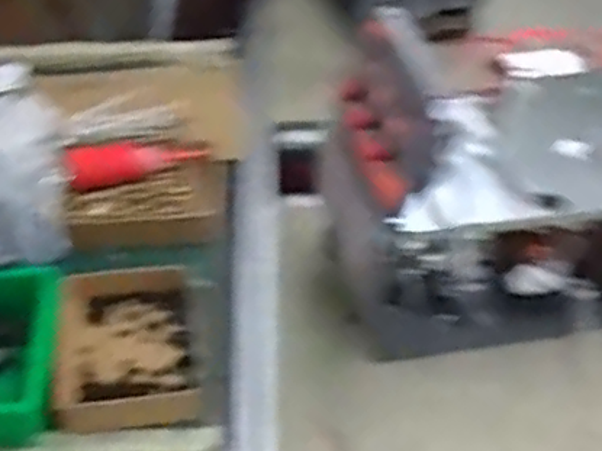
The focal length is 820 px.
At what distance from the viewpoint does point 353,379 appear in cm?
85.2

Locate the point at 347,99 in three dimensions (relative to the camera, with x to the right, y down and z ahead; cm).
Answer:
(4.5, -12.3, 81.4)

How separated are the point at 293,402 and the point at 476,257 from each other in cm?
22.9

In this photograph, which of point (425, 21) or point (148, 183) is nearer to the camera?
point (148, 183)

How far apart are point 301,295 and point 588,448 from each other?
1.025 ft

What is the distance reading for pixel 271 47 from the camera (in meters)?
1.319

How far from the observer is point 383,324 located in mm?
880

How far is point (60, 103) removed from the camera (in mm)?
1118

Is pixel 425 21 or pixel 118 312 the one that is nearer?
pixel 118 312

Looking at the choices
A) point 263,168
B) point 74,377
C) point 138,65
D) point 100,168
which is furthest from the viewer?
point 138,65

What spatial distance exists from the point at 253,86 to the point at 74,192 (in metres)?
0.389

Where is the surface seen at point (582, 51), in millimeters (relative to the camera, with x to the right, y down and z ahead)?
(277, -172, 847)

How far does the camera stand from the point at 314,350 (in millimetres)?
864

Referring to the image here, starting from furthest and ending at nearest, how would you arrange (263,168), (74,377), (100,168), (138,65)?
1. (138,65)
2. (263,168)
3. (100,168)
4. (74,377)

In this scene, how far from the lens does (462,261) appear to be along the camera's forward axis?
791 mm

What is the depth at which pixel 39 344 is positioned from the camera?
763 mm

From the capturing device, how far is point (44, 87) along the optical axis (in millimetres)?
1142

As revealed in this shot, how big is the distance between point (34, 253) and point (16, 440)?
19.5 centimetres

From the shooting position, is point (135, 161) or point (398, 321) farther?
point (135, 161)

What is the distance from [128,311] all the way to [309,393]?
214mm

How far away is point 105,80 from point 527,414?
29.34 inches

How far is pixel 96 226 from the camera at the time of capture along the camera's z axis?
93.8cm

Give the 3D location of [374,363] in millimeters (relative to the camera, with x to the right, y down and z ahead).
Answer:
(77, 144, 868)
